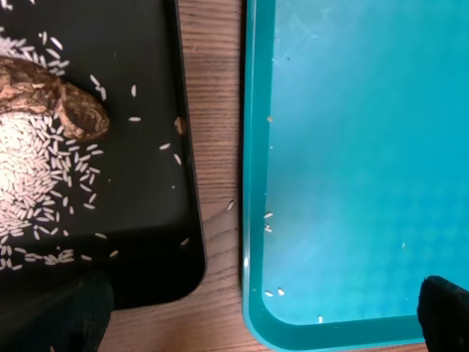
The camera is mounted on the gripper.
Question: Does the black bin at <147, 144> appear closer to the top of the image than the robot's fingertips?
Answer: Yes

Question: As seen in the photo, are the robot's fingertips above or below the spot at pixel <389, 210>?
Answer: Below

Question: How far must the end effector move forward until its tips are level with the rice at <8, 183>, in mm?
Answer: 88 mm

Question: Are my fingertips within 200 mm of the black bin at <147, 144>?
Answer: Yes

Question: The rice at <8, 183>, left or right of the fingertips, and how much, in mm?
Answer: Left: 145 mm

